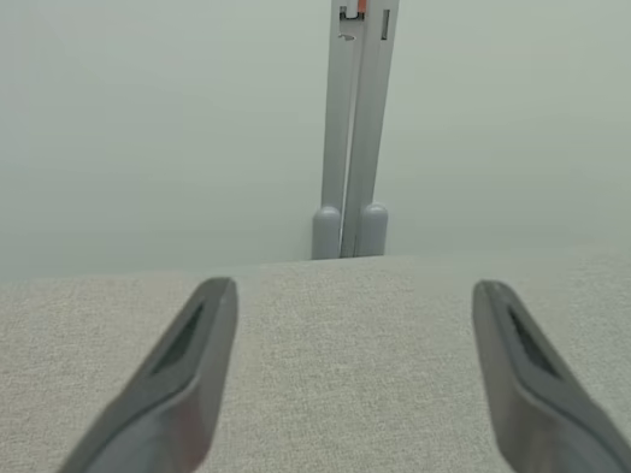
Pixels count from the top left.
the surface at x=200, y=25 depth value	66 cm
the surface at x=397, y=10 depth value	70 cm
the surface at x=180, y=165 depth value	75 cm
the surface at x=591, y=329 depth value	43 cm
